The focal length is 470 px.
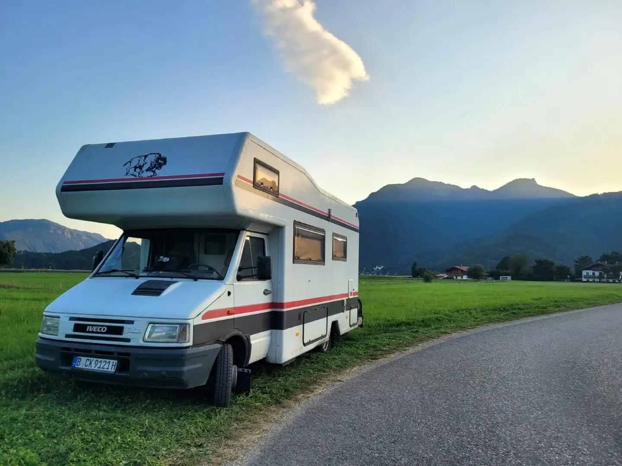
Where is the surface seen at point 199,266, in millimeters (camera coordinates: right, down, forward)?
(-1476, 443, 6188)

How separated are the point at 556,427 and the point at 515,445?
0.89 m

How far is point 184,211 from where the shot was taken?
5.89 meters

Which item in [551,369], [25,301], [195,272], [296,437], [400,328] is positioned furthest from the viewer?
[25,301]

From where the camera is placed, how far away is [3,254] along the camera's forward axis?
4812cm

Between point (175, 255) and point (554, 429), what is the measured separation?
5.11 meters

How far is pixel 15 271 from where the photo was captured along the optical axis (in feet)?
207

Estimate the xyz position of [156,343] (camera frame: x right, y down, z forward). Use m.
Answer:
(-1.66, 1.18, 5.01)

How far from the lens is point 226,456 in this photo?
14.1 ft

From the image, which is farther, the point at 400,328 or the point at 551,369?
the point at 400,328

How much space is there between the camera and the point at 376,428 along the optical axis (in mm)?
5141

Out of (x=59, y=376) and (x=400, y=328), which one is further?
(x=400, y=328)

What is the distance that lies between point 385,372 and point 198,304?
4099 millimetres

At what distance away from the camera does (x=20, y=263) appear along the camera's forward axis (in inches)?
2970

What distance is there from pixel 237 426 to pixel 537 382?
4.93 metres

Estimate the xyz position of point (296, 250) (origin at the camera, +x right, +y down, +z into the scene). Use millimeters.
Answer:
(-228, 277, 7602)

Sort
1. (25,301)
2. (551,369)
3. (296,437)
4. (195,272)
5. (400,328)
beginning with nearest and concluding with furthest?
(296,437) < (195,272) < (551,369) < (400,328) < (25,301)

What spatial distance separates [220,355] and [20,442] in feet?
6.79

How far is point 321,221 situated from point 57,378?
4933mm

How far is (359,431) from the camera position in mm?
5039

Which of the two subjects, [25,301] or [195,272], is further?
[25,301]

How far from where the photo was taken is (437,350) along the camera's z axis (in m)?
10.4

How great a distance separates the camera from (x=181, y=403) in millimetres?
5520
